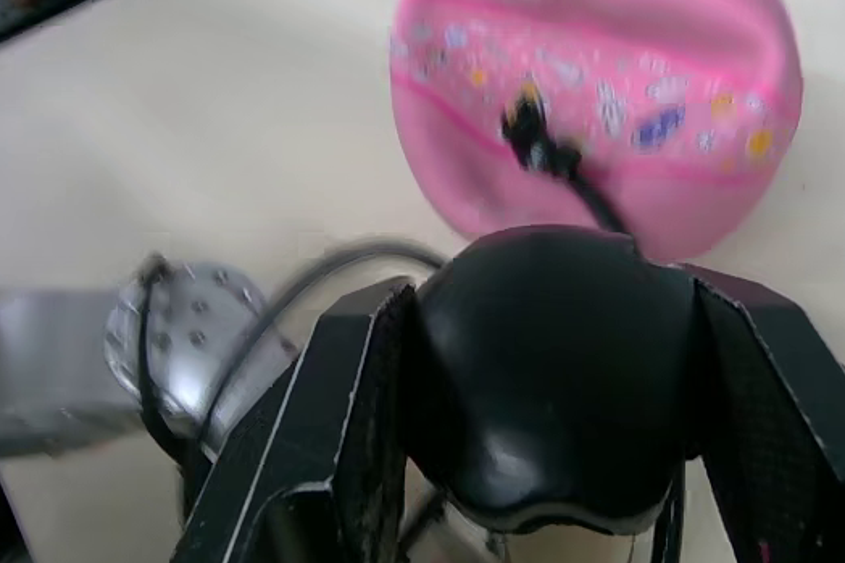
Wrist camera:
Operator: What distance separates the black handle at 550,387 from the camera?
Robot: It's roughly 0.074 m from the lens.
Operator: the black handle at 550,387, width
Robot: Somewhere near 0.037 m.
